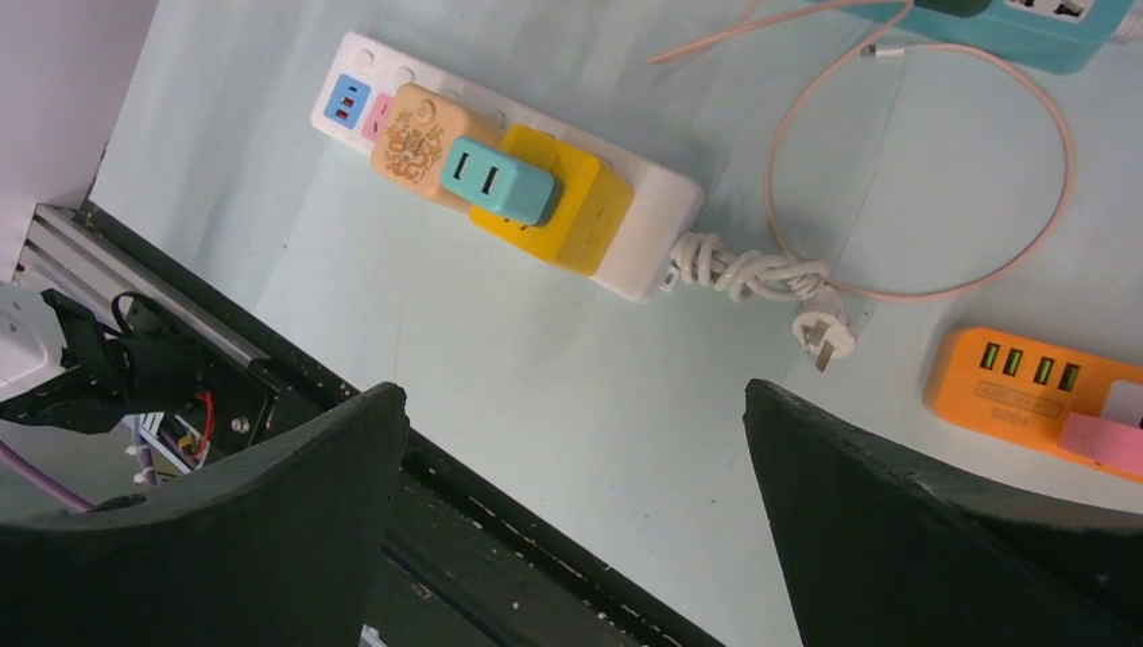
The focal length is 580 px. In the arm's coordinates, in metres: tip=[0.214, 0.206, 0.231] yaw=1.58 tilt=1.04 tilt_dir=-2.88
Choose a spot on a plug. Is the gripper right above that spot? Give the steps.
Plug: at (822, 333)
Going straight down, the gripper lands at: (716, 389)
Gap right in the image ≈ 0.060 m
Gap up in the image ≈ 0.029 m
Image right, in the arm's axes = (cos(yaw), sin(yaw)) = (cos(1.58), sin(1.58)) = (-0.009, 1.000)
Image up, in the arm's axes = (-sin(yaw), cos(yaw)) = (-1.000, -0.009)
Move = gap right × image right + gap up × image up = 0.060 × (-0.009, 1.000) + 0.029 × (-1.000, -0.009) = (-0.030, 0.060) m
New position = tip + move = (0.214, 0.206) + (-0.030, 0.060) = (0.184, 0.266) m
Distance to move = √((-0.030)² + 0.060²) = 0.067 m
Lined up (within 0.02 m)? 0.067 ≥ 0.02, so no
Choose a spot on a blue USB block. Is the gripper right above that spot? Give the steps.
Blue USB block: at (514, 189)
Going straight down, the gripper lands at: (716, 389)
Gap right in the image ≈ -0.063 m
Gap up in the image ≈ 0.089 m
Image right, in the arm's axes = (cos(yaw), sin(yaw)) = (cos(1.58), sin(1.58)) = (-0.009, 1.000)
Image up, in the arm's axes = (-sin(yaw), cos(yaw)) = (-1.000, -0.009)
Move = gap right × image right + gap up × image up = -0.063 × (-0.009, 1.000) + 0.089 × (-1.000, -0.009) = (-0.088, -0.064) m
New position = tip + move = (0.214, 0.206) + (-0.088, -0.064) = (0.126, 0.142) m
Distance to move = √((-0.088)² + (-0.064)²) = 0.109 m
Lined up (within 0.02 m)? 0.109 ≥ 0.02, so no
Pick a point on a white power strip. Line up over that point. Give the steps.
White power strip: at (636, 272)
Going straight down, the gripper lands at: (716, 389)
Gap right in the image ≈ -0.039 m
Gap up in the image ≈ 0.067 m
Image right, in the arm's axes = (cos(yaw), sin(yaw)) = (cos(1.58), sin(1.58)) = (-0.009, 1.000)
Image up, in the arm's axes = (-sin(yaw), cos(yaw)) = (-1.000, -0.009)
Move = gap right × image right + gap up × image up = -0.039 × (-0.009, 1.000) + 0.067 × (-1.000, -0.009) = (-0.067, -0.040) m
New position = tip + move = (0.214, 0.206) + (-0.067, -0.040) = (0.147, 0.166) m
Distance to move = √((-0.067)² + (-0.040)²) = 0.078 m
Already lined up (within 0.02 m)? 0.078 ≥ 0.02, so no
